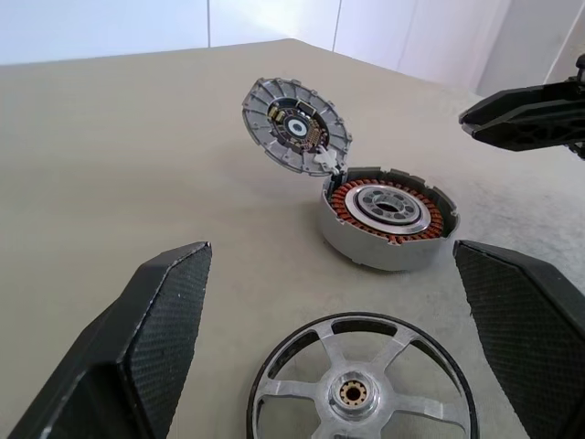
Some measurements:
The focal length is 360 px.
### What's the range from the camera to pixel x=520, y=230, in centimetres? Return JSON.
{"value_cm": 28.4}

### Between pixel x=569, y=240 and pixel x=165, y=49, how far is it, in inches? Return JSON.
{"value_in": 26.2}

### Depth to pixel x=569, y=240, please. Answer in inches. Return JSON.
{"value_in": 11.0}

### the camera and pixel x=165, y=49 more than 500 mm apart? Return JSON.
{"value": true}

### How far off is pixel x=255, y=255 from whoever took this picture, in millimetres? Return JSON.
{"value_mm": 231}

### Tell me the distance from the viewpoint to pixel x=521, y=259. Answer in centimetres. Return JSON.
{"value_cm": 8.0}

